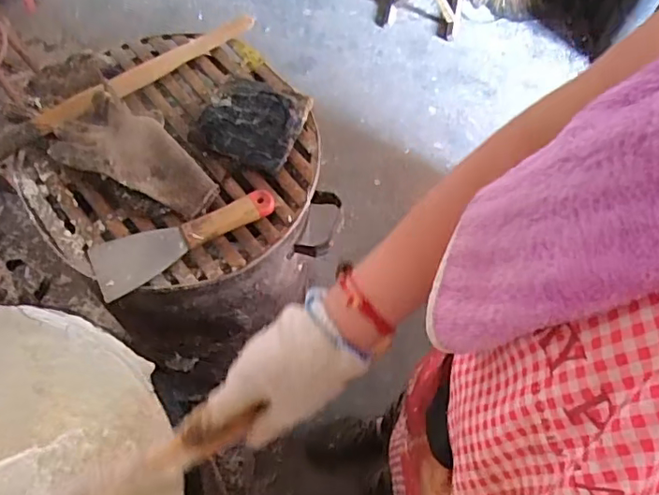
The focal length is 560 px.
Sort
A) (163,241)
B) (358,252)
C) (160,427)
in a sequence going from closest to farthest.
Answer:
(160,427), (163,241), (358,252)

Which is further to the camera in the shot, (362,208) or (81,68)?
(362,208)

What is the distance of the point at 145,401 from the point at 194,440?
2.46 inches

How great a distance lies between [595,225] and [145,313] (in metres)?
0.66

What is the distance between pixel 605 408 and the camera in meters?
0.23

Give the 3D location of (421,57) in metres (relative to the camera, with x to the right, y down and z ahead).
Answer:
(0.339, -0.700, 2.071)

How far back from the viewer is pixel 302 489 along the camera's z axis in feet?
4.07

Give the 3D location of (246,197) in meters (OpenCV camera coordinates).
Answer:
(-0.101, -0.060, 0.679)

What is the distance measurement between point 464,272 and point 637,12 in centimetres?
193.3

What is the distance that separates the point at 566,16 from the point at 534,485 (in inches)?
88.70

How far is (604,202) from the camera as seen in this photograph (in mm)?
209

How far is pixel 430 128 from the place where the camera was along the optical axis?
1.86 metres

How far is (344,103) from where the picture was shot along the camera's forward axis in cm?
180.4

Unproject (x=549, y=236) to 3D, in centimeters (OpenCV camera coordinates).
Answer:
(9.0, -0.5, 23.2)

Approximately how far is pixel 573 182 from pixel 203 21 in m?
2.22

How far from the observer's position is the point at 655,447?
19.9cm

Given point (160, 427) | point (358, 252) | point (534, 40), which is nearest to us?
point (160, 427)

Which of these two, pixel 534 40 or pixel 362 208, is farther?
pixel 534 40

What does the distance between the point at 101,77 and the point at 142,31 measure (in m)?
1.67

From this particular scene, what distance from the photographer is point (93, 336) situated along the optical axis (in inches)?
20.00

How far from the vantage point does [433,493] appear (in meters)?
0.40

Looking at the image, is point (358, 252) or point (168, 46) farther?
point (358, 252)

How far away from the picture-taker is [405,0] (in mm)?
2155
